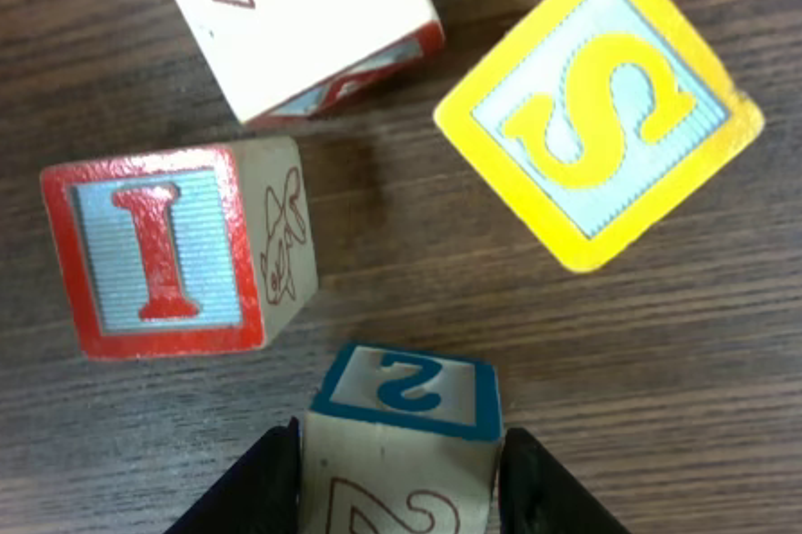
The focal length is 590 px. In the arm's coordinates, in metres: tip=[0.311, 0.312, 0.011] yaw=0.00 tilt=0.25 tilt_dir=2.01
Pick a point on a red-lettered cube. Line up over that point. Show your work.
Red-lettered cube: pixel (182, 232)
Spot straight below the gripper: (397, 455)
Error right in the picture ≈ -0.030 m
Error up in the picture ≈ 0.038 m
Picture right, in the arm's axes = (cos(yaw), sin(yaw)) = (cos(0.00), sin(0.00)) = (1.000, 0.000)
Picture up, in the arm's axes = (-sin(yaw), cos(yaw)) = (0.000, 1.000)
Move = error right * picture right + error up * picture up = -0.030 * (1.000, 0.000) + 0.038 * (0.000, 1.000) = (-0.030, 0.038) m
Target = tip + move = (0.311, 0.312) + (-0.030, 0.038) = (0.281, 0.350) m
Distance to move = sqrt((-0.030)^2 + 0.038^2) = 0.048 m
Already lined up (within 0.02 m)? 0.048 >= 0.02, so no
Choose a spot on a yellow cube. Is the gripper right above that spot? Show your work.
Yellow cube: pixel (597, 115)
Spot straight below the gripper: (397, 455)
Error right in the picture ≈ 0.025 m
Error up in the picture ≈ 0.054 m
Picture right, in the arm's axes = (cos(yaw), sin(yaw)) = (cos(0.00), sin(0.00)) = (1.000, 0.000)
Picture up, in the arm's axes = (-sin(yaw), cos(yaw)) = (0.000, 1.000)
Move = error right * picture right + error up * picture up = 0.025 * (1.000, 0.000) + 0.054 * (0.000, 1.000) = (0.025, 0.054) m
Target = tip + move = (0.311, 0.312) + (0.025, 0.054) = (0.336, 0.366) m
Distance to move = sqrt(0.025^2 + 0.054^2) = 0.060 m
Lined up (within 0.02 m)? 0.060 >= 0.02, so no
